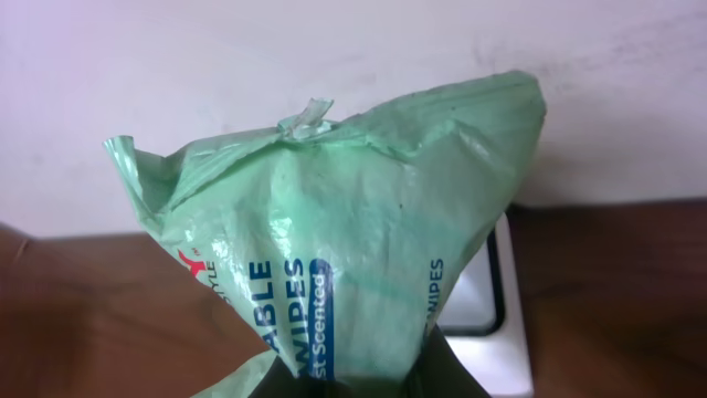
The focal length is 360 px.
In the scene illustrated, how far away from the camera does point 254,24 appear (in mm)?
212

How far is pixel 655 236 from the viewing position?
0.259 metres

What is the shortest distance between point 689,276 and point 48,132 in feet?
1.808

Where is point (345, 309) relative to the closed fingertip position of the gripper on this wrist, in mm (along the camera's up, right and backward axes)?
(17, -1, 37)

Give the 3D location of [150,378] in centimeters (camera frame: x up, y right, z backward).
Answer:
(-18.7, -20.6, -36.6)

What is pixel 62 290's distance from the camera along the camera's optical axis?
52.0cm

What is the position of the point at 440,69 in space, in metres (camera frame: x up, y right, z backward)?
(0.077, 0.054, -0.215)

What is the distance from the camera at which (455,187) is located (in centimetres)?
6.4

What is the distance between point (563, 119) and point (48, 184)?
0.573 meters

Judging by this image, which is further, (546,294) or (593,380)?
(546,294)

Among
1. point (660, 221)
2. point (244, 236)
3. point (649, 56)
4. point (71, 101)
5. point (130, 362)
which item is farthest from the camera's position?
point (130, 362)

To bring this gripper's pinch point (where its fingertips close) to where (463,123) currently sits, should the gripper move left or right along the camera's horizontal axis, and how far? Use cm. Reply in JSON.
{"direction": "right", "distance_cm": 2.2}

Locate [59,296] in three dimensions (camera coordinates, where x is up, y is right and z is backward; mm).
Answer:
(-144, -422, -514)

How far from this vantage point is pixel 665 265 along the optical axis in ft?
0.808

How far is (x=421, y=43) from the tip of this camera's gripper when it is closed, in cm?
17.0

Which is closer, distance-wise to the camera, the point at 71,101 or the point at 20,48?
the point at 20,48

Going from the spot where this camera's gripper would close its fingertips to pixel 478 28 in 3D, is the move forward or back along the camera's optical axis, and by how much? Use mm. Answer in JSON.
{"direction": "forward", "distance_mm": 97}

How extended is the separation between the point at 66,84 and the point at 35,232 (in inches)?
19.41

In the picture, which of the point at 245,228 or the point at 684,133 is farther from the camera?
the point at 684,133

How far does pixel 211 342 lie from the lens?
36.2 centimetres

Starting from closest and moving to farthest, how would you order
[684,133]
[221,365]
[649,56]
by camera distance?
1. [649,56]
2. [684,133]
3. [221,365]

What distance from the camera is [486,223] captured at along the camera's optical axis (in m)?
0.066

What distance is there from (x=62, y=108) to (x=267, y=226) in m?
0.361

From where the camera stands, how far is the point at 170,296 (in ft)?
1.388

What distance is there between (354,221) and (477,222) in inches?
0.89

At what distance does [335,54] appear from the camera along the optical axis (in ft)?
0.718
